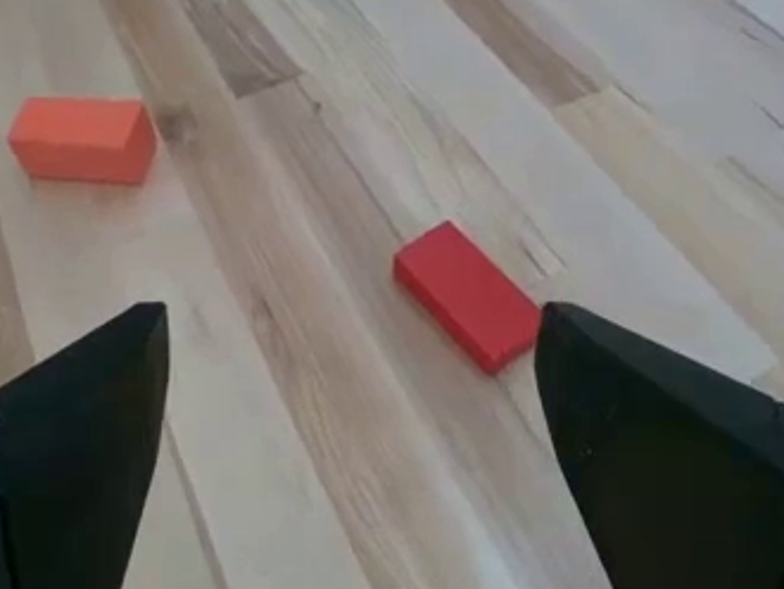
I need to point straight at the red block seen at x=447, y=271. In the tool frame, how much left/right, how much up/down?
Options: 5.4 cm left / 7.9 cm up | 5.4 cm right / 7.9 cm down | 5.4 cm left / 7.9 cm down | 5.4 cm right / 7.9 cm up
5.4 cm right / 7.9 cm down
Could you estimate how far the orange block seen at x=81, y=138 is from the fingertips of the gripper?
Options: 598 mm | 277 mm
277 mm
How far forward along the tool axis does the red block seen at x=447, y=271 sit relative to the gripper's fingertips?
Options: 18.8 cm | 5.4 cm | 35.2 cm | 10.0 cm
18.8 cm
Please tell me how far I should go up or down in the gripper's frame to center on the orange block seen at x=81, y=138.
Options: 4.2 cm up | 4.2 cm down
4.2 cm down
